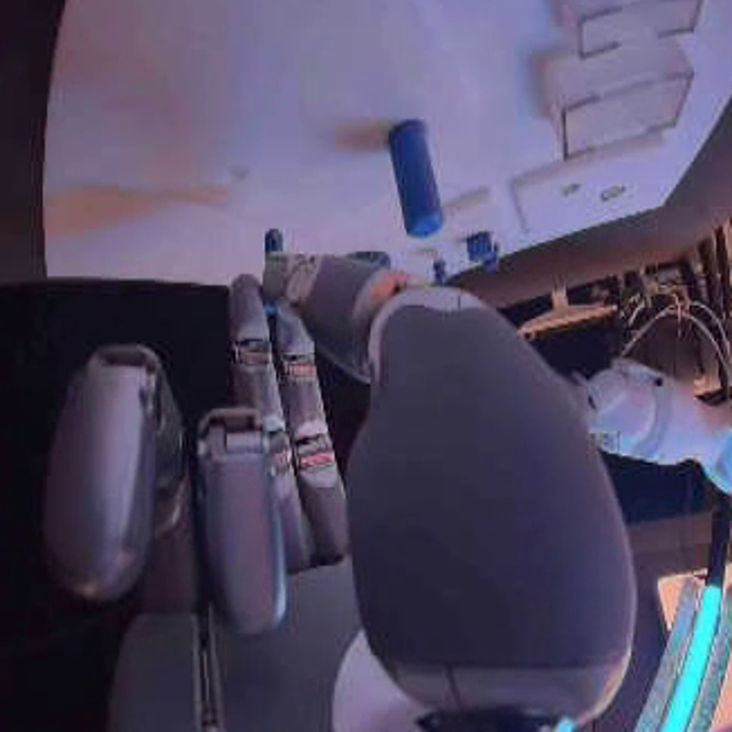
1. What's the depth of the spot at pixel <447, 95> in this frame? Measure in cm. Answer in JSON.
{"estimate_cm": 11.1}
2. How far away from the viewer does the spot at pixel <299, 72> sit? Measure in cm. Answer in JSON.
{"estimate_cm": 8.9}
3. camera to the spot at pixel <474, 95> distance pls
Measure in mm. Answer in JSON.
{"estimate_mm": 111}
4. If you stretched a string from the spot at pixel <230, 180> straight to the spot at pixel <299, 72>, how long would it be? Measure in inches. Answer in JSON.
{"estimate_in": 2.3}
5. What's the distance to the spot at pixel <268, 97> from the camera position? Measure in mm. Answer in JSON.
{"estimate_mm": 94}
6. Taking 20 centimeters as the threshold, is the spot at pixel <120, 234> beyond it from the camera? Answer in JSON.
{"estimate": false}
